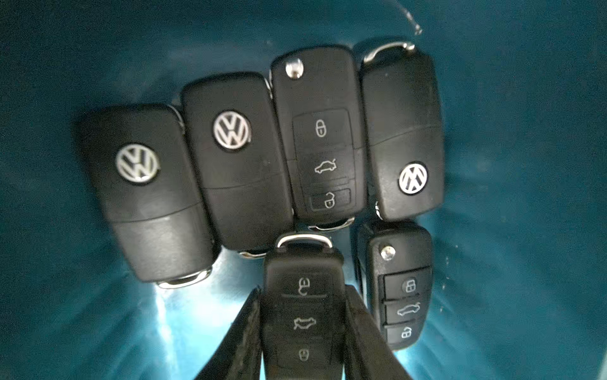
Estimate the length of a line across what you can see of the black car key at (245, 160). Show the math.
Real size ~ 3.1 cm
Endpoints: (197, 173), (282, 151)
Size in the image = sqrt((282 - 197)**2 + (173 - 151)**2) = 88 px
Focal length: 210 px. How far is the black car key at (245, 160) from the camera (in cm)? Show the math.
Distance = focal length * real size / size in the image = 210 * 3.1 / 88 = 7.4 cm
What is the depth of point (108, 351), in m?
0.08
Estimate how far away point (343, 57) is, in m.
0.07
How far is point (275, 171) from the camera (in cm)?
7.9
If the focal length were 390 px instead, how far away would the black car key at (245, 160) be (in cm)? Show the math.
Distance = focal length * real size / size in the image = 390 * 3.1 / 88 = 13.7 cm
